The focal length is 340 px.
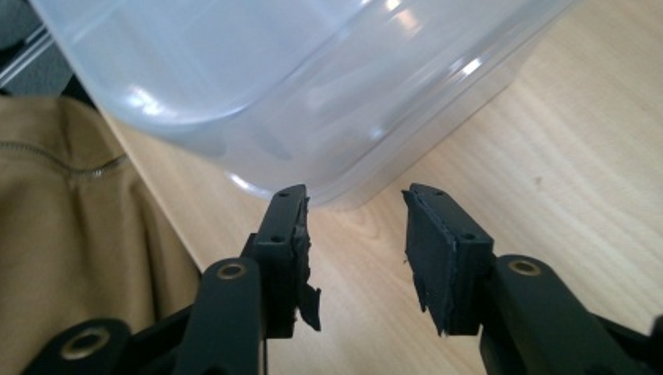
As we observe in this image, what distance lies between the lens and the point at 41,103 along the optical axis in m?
0.308

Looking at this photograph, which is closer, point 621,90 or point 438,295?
point 438,295

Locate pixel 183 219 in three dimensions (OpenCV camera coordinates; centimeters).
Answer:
(-11.3, 2.5, 26.0)

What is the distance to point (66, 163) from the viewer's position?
299mm

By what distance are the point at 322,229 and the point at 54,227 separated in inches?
7.79

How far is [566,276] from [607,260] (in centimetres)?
2.5

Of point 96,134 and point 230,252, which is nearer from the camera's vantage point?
point 230,252

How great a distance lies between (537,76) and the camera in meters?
0.225

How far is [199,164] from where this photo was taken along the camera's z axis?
0.868ft

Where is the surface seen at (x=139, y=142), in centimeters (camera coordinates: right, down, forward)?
(-15.7, -3.7, 27.8)

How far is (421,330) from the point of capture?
0.215m

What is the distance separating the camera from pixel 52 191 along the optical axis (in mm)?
262

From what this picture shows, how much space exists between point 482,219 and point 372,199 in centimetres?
7.1

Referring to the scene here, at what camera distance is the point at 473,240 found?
2.78 inches

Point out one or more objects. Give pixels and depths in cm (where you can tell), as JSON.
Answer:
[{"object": "box", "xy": [296, 85]}, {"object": "tan jacket", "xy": [68, 204], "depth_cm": 27.2}]

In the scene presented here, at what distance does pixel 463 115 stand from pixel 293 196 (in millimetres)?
174

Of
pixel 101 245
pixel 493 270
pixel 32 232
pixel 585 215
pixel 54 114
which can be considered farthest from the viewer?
pixel 54 114

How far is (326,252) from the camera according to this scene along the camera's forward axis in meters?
0.234
